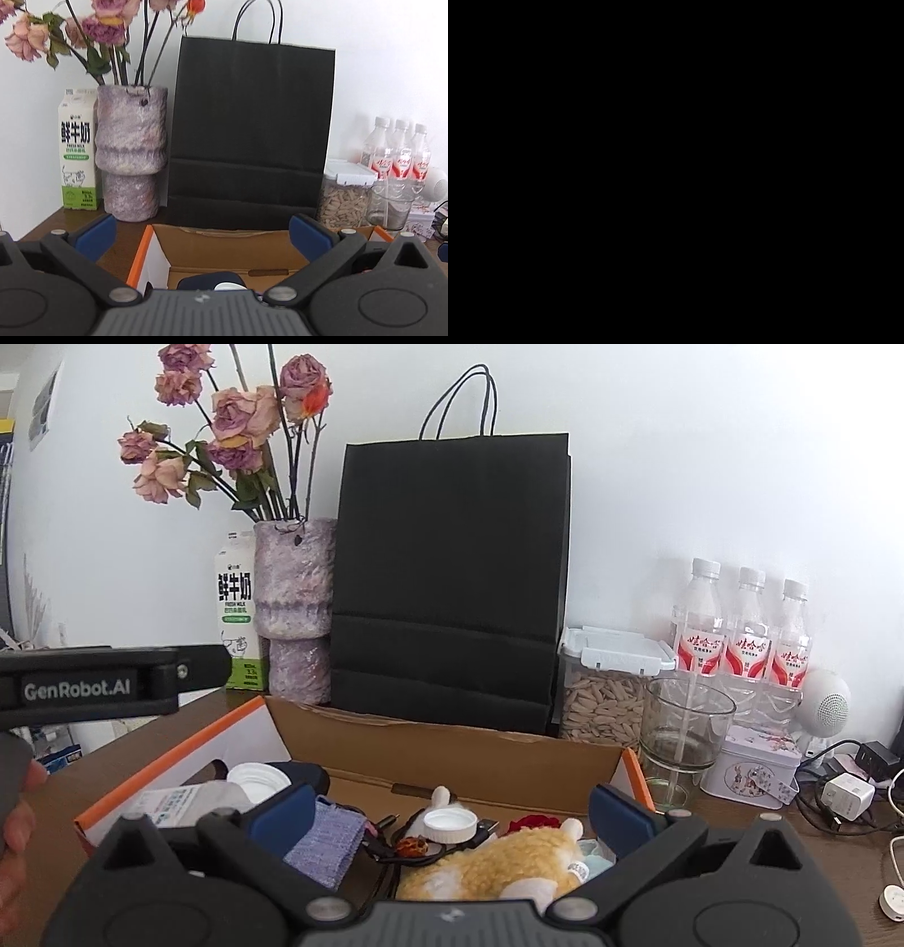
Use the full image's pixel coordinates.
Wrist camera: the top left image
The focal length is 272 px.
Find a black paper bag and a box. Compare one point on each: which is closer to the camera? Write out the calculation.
Black paper bag: at (250, 131), depth ≈ 42.4 cm
Box: at (148, 247), depth ≈ 28.8 cm
Comparison: 28.8 < 42.4
Closer: box
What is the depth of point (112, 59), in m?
0.40
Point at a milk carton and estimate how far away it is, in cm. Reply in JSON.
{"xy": [77, 152], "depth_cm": 47.2}
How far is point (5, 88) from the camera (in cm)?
56.6
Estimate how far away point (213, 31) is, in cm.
50.0
